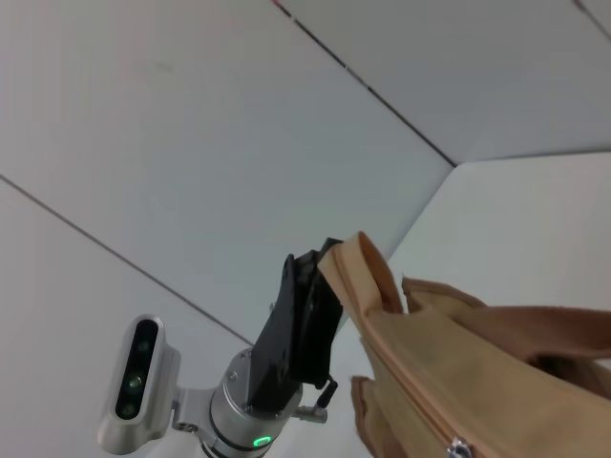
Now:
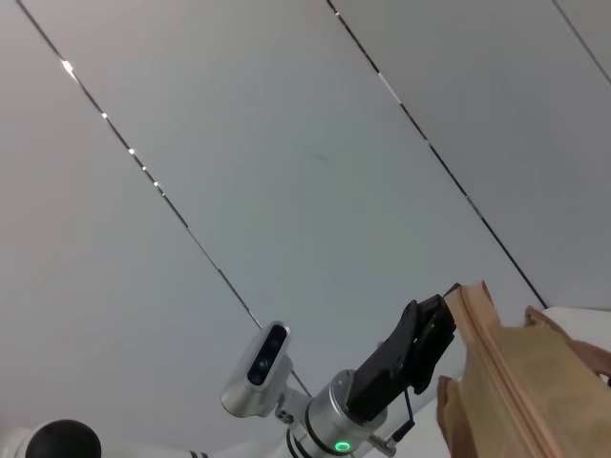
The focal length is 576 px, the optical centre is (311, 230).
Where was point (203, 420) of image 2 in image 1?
hidden
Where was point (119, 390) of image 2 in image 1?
[17, 398]
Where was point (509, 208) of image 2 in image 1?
[390, 69]
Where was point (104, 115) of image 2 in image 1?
out of view
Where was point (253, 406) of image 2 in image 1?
[141, 435]
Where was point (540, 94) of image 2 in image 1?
out of view
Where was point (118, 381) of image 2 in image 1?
[12, 389]
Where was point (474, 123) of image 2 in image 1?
out of view
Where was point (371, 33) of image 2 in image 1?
out of view
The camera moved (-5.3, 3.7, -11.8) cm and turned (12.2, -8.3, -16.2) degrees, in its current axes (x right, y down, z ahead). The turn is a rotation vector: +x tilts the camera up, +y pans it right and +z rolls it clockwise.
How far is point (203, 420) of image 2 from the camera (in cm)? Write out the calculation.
Same point in image 1: hidden, so can't triangulate
Estimated depth ≈ 88.8 cm
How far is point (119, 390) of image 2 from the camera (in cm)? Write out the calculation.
Same point in image 1: (17, 398)
Lens distortion: small
Without the rotation = (17, 398) rotated by (-12.2, 8.3, 16.2) degrees = (47, 442)
Parallax in x = 47 - 119 = -72 px
Pixels from centre = 47 - 311 = -264 px
Depth = (focal length · move right - pixels from centre · move ahead) / parallax = (576 · (-5.3) - (-264) · (-11.8)) / (-72) = (-3052.8 - 3115.2) / (-72) = -6168 / (-72) = 85.7 cm
